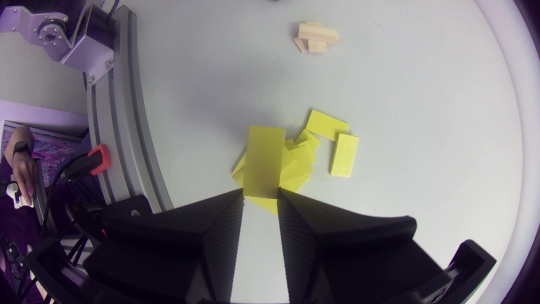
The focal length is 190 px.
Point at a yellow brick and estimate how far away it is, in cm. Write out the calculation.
Location: (263, 160)
Edge pixels: (258, 197), (267, 127)
Size in pixels = √((267 − 258)² + (197 − 127)²) = 71 px
True size ≈ 4.8 cm
Distance from the camera = focal length × true size ÷ size in pixels = 190 × 4.8 ÷ 71 = 12.8 cm
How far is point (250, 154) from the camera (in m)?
0.128
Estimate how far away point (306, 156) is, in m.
0.139
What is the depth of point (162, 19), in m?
0.207
